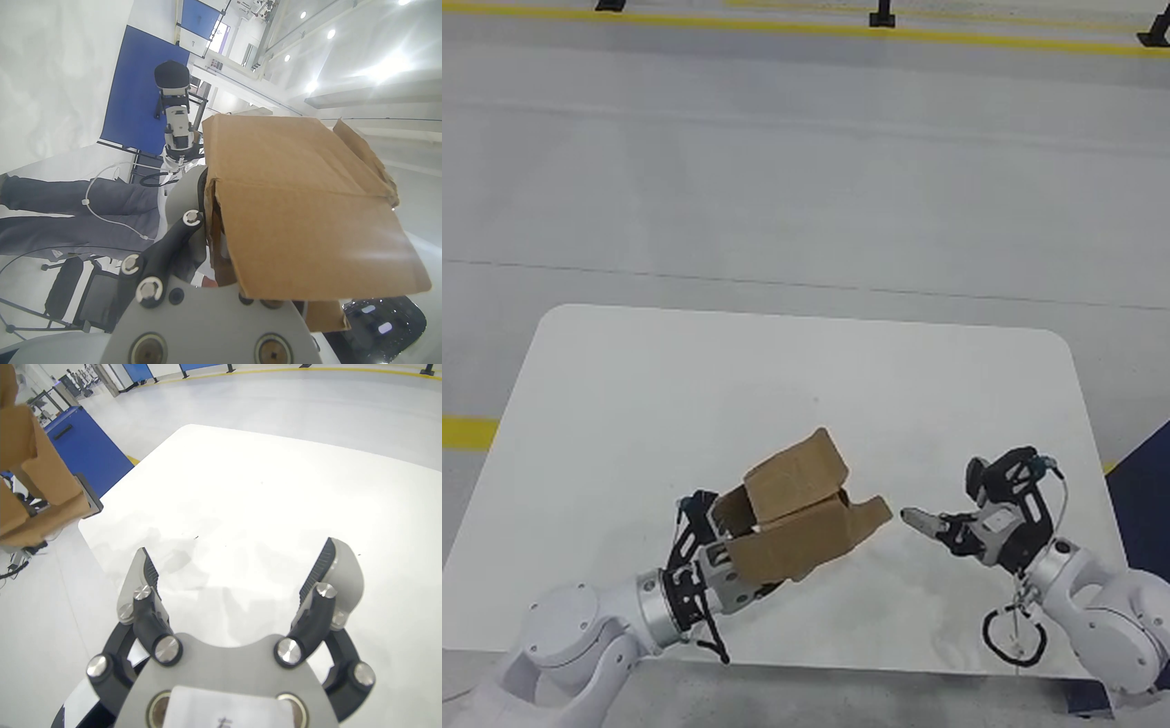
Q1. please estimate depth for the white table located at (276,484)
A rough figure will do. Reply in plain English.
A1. By my estimate, the white table located at (276,484) is 40 cm from the camera.

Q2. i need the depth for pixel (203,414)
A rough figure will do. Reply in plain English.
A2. The z-distance from the camera to pixel (203,414) is 224 cm.

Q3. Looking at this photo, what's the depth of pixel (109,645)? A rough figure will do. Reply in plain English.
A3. Pixel (109,645) appears at a camera distance of 7 cm.

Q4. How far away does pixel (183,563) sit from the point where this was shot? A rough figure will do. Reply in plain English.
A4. The depth of pixel (183,563) is 36 cm.

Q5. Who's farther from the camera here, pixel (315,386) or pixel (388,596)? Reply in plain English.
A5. Looking at pixel (315,386) and pixel (388,596), the one further back is pixel (315,386).

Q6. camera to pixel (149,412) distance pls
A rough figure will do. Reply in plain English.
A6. From where the picture was taken, pixel (149,412) is about 295 cm away.

